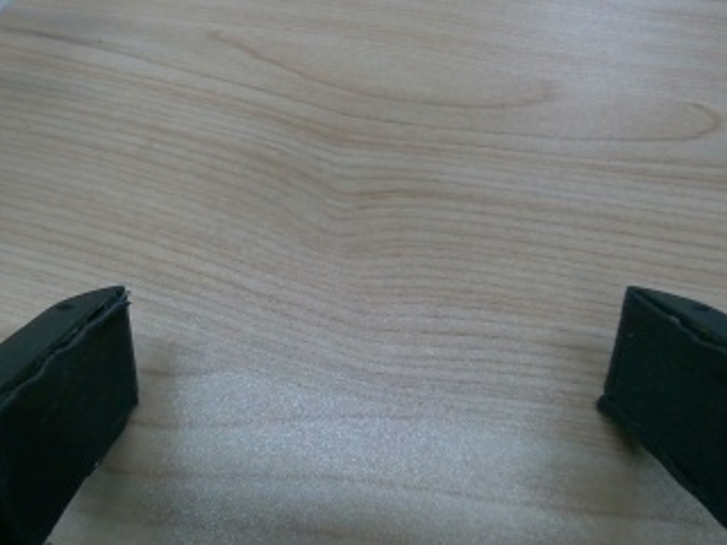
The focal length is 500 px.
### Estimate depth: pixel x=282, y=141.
4.9 in

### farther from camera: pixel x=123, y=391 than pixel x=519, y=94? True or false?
false

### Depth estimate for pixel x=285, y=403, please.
3.7 in

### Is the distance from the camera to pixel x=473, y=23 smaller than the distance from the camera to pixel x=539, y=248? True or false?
false

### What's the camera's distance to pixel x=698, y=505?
3.6 in

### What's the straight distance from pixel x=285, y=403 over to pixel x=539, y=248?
2.6 in

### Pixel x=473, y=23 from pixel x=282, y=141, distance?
2.8 in

